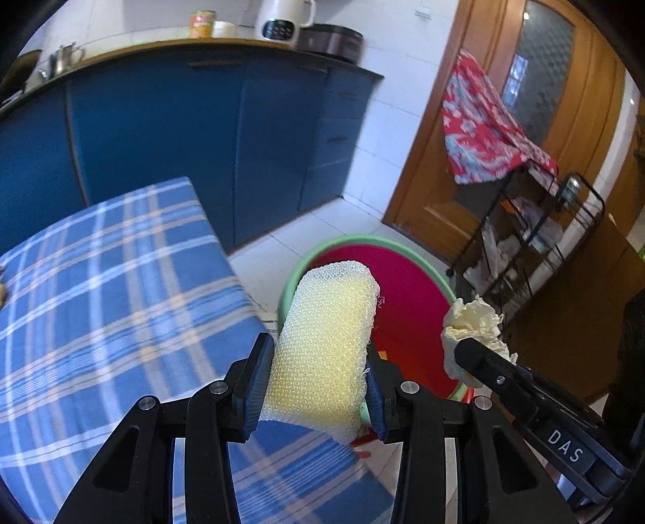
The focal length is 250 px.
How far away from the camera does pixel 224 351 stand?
0.577 feet

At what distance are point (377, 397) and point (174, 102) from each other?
669 millimetres

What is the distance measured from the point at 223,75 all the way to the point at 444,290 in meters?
0.699

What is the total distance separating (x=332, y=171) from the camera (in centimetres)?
120.1

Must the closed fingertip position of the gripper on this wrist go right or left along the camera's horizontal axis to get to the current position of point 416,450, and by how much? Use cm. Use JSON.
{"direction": "right", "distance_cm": 2.6}

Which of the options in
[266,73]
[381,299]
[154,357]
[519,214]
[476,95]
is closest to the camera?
[154,357]

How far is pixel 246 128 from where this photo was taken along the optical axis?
0.645 m

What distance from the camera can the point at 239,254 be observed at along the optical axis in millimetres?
999

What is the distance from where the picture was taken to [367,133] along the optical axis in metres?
1.144

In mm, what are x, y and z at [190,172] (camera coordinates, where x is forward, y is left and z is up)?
(593, 355, 289)

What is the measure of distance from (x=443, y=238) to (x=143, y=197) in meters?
1.296

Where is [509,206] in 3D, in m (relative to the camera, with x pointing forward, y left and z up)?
(0.744, -0.769, 0.276)

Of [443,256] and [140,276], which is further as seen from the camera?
[443,256]

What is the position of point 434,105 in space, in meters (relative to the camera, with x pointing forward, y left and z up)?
(0.843, -0.536, 0.770)

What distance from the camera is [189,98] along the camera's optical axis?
0.435m

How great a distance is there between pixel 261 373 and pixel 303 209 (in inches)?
46.95

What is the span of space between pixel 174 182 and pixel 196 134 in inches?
12.56

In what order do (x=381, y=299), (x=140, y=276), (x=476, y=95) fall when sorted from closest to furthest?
1. (x=140, y=276)
2. (x=381, y=299)
3. (x=476, y=95)

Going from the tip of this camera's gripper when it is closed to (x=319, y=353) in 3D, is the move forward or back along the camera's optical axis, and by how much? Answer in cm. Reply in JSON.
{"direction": "back", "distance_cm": 3.5}

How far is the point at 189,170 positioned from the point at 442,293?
0.676 meters

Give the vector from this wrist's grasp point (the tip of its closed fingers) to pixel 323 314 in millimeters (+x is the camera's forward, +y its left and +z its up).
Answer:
(-24, -3, 18)

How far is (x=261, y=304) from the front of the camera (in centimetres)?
86.5

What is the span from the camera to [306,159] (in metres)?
0.984

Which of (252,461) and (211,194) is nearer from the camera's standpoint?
(252,461)

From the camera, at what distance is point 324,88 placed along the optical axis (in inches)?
29.81

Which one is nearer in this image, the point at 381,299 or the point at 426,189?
the point at 381,299

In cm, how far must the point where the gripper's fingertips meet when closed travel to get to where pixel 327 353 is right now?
3.6
